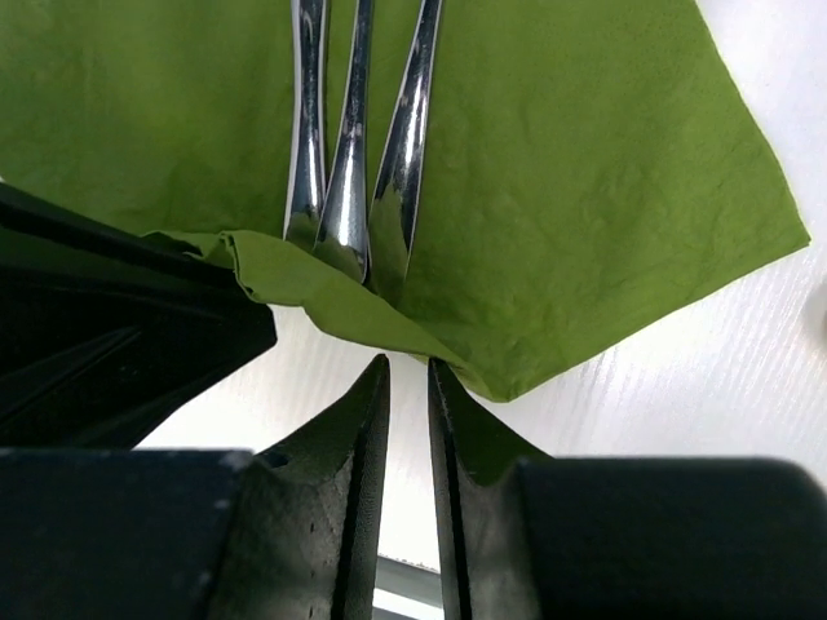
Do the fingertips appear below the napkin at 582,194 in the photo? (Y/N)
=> Y.
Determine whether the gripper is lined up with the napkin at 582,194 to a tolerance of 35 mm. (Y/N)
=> N.
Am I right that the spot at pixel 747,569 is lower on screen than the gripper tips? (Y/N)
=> Y.
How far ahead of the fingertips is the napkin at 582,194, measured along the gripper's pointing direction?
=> 42 mm ahead.
